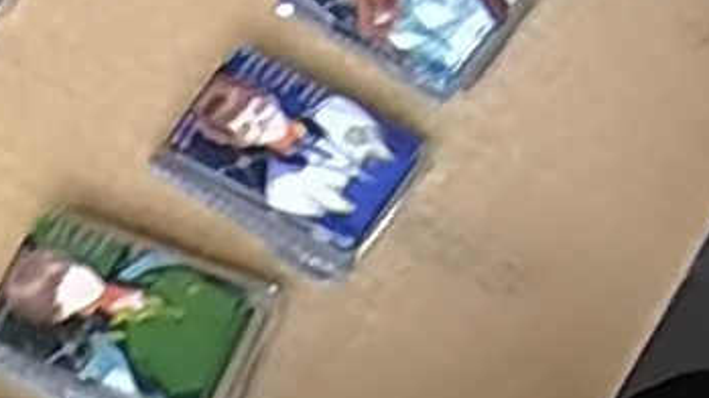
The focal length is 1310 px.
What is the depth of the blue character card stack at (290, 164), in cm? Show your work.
Edges: (197, 95), (388, 222)
Actual size ~ 8.9 cm
Apparent size = sqrt((388 - 197)**2 + (222 - 95)**2) = 229 px
Depth = focal length * actual size / apparent size = 1310 * 8.9 / 229 = 50.9 cm
